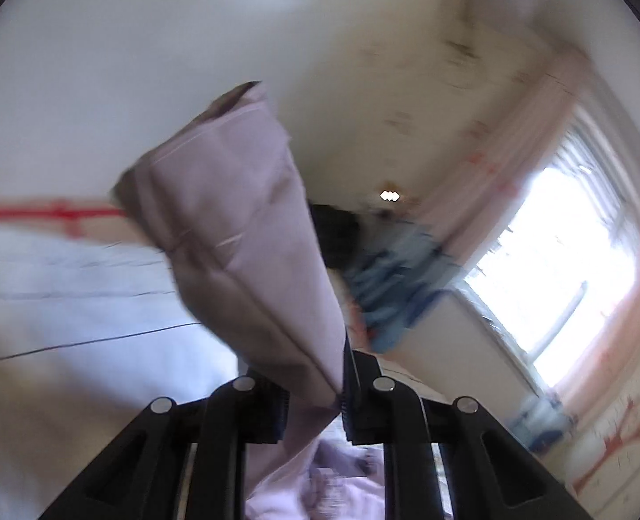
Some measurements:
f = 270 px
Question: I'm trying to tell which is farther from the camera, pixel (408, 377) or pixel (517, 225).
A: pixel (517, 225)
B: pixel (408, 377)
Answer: A

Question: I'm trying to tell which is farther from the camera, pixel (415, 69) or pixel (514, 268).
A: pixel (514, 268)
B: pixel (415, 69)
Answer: A

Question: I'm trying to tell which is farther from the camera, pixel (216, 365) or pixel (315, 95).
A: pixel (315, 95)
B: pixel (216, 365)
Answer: A

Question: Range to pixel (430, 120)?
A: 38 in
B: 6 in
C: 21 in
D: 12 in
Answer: A

